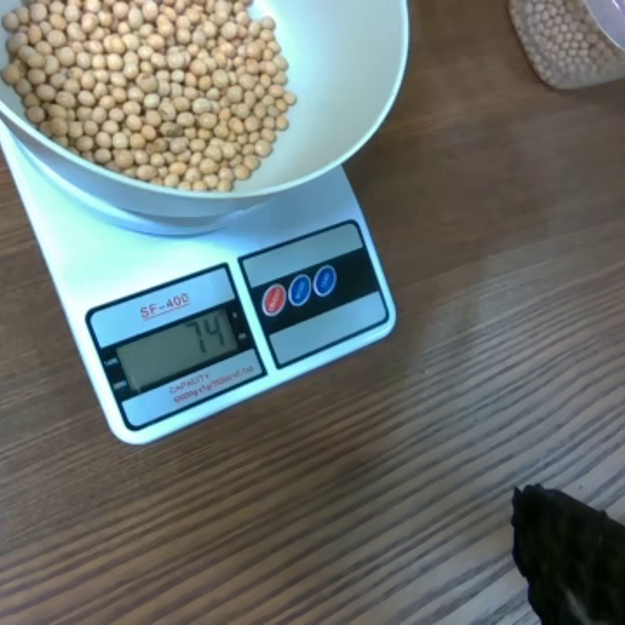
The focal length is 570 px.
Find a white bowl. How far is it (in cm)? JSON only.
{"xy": [341, 35], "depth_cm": 24.2}
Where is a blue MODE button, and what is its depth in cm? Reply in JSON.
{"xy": [325, 276], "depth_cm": 27.7}
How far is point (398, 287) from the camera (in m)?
0.31
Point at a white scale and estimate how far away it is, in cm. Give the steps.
Position in the image: (221, 304)
Edges: (53, 284), (344, 173)
Size in pixels = sqrt((344 - 53)^2 + (284 - 173)^2) = 311 px
True size: about 15.0 cm
Depth = focal length * true size / size in pixels = 570 * 15.0 / 311 = 27.5 cm
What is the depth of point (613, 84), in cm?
39.8
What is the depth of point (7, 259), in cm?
25.1
